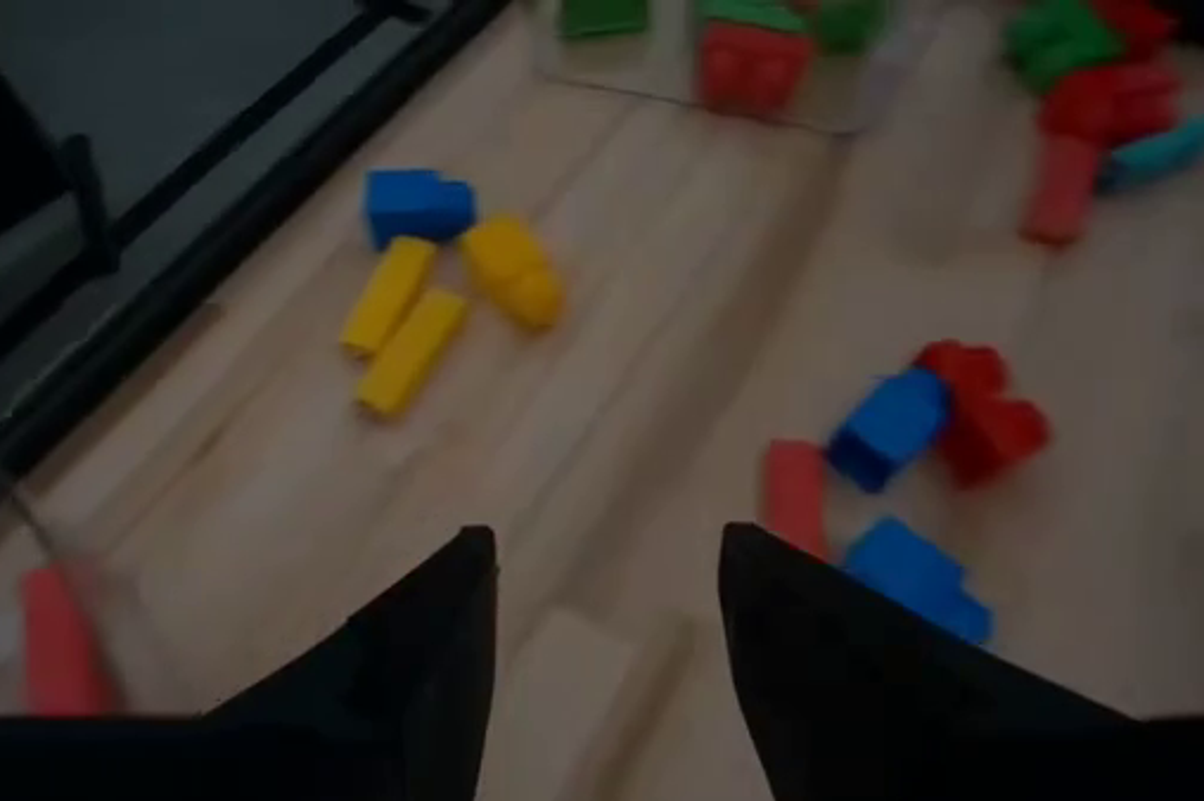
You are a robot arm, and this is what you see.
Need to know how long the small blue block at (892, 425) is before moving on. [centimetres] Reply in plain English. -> A ruler laid along the small blue block at (892, 425) would read about 6.0cm.
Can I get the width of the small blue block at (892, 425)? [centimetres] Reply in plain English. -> A gripper closing on the small blue block at (892, 425) needs an opening of about 3.2cm.
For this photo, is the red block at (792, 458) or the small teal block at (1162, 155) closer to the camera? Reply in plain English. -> Of the red block at (792, 458) and the small teal block at (1162, 155), nearest the camera position is the red block.
